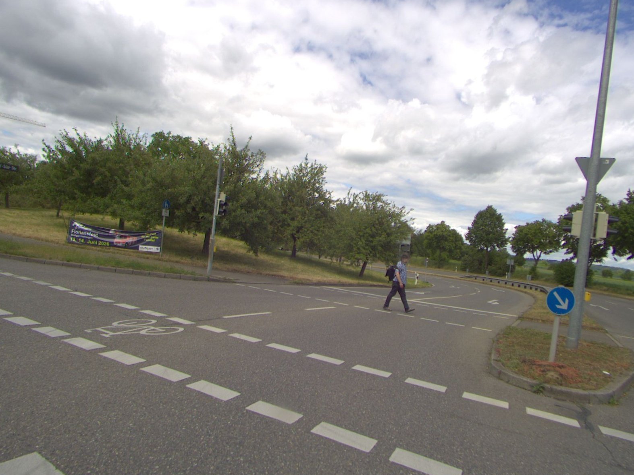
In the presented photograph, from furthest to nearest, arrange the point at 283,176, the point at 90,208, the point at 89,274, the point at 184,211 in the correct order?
the point at 283,176 > the point at 90,208 > the point at 184,211 > the point at 89,274

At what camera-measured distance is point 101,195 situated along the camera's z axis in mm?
24134

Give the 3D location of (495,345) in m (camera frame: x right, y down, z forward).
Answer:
(3.42, 2.00, 7.56)

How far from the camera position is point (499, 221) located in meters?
68.4

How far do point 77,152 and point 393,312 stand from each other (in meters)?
20.2

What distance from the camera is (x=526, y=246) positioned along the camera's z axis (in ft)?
201

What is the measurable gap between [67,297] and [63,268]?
17.9 ft

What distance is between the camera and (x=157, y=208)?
19694 mm

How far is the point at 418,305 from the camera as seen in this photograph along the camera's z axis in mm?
15345

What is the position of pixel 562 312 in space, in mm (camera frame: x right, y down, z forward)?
(3721, 1106, 5993)

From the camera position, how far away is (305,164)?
32.3 m

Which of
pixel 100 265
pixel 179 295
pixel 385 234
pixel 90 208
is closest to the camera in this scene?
pixel 179 295

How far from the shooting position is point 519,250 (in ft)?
203

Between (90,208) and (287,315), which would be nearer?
(287,315)

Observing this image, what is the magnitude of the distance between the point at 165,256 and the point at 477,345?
15.0m

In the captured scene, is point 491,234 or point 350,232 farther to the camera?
point 491,234

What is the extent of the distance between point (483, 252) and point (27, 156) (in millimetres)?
68047

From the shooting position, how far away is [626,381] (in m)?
5.90

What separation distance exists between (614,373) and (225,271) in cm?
1526

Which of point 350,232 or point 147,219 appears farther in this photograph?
point 350,232

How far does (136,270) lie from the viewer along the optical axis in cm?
1329

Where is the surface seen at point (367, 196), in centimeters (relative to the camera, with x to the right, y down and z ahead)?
(371, -287, 2901)

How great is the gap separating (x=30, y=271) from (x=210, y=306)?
17.9 ft
